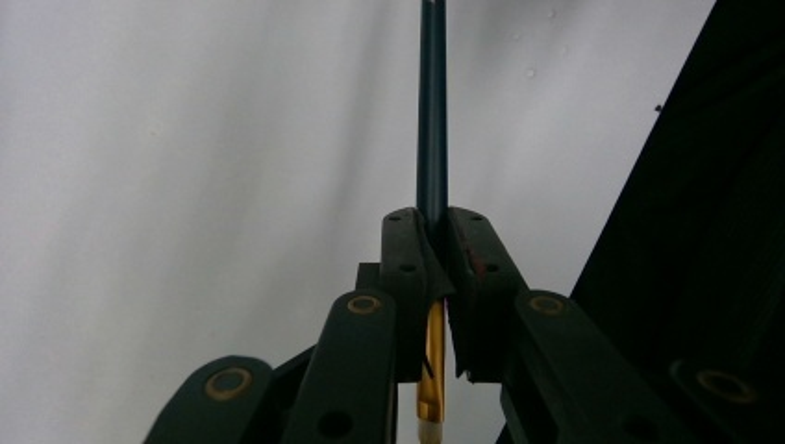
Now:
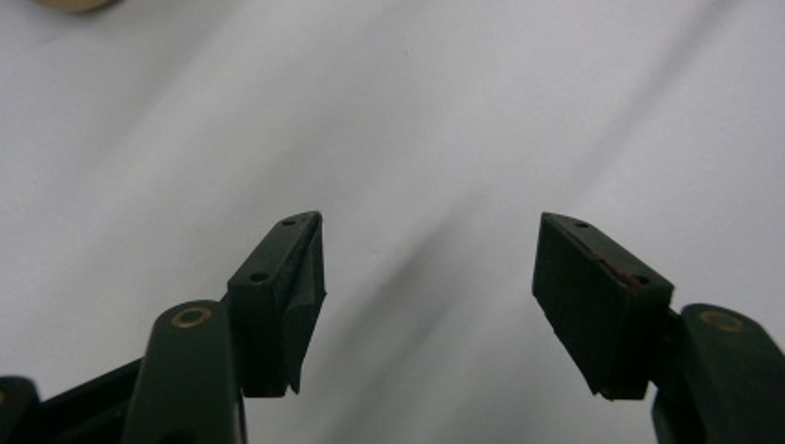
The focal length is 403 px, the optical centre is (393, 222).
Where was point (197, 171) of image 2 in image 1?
[20, 295]
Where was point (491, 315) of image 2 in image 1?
[311, 329]
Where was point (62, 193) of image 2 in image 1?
out of view
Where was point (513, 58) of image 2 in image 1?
[252, 110]
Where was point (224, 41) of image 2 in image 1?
out of view
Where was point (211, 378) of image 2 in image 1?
on the gripper
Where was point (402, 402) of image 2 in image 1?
hidden
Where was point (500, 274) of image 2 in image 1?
[307, 296]
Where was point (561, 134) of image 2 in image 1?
[318, 166]
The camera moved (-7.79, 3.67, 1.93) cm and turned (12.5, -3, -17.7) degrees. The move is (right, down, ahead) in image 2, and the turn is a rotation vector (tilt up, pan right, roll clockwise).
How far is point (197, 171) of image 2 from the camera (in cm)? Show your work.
Same point in image 1: (20, 295)
Lens distortion: small
Without the rotation = (20, 295) rotated by (-12.5, 3, 17.7) degrees = (29, 268)
Shift in x = 29 - 197 = -168 px
Pixels from centre = 29 - 393 = -364 px
Depth = (focal length * move right - pixels from centre * move ahead) / shift = (403 * (-7.79) - (-364) * 1.93) / (-168) = (-3139.37 - (-702.52)) / (-168) = -2436.85 / (-168) = 14.5 cm
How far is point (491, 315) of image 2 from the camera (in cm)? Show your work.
Same point in image 1: (311, 329)
Lens distortion: small
Without the rotation = (311, 329) rotated by (-12.5, 3, 17.7) degrees = (282, 397)
Shift in x = 282 - 491 = -209 px
Pixels from centre = 282 - 393 = -111 px
Depth = (focal length * move right - pixels from centre * move ahead) / shift = (403 * (-7.79) - (-111) * 1.93) / (-209) = (-3139.37 - (-214.23)) / (-209) = -2925.14 / (-209) = 14.0 cm
